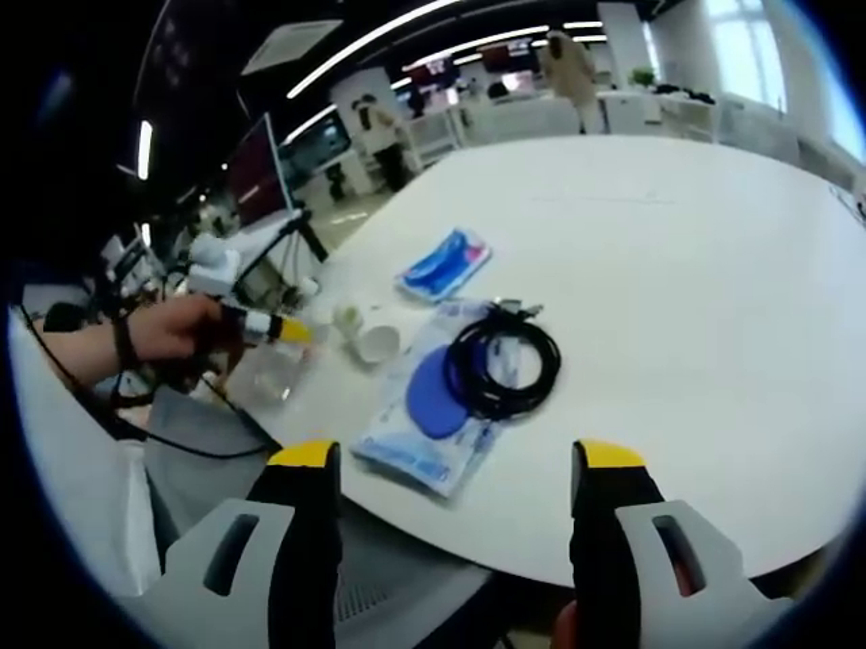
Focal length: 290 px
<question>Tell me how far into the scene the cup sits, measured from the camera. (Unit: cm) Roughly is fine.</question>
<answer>31 cm</answer>
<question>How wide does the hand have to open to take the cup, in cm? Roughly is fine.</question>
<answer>5 cm</answer>
